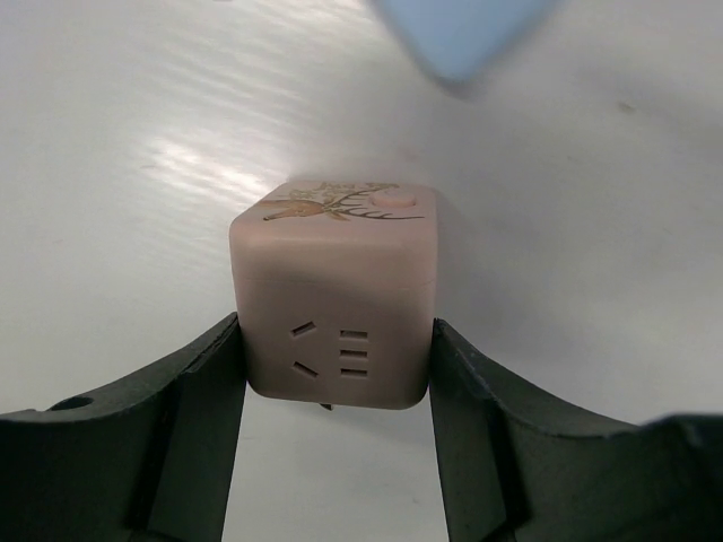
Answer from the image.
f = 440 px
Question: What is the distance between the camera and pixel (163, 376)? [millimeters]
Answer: 91

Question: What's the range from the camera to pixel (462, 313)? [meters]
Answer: 0.18

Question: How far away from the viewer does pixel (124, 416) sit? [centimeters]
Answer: 7

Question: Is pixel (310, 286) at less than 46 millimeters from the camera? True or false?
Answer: false

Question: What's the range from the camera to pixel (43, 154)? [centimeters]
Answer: 16

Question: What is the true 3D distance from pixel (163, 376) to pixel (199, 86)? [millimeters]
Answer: 105

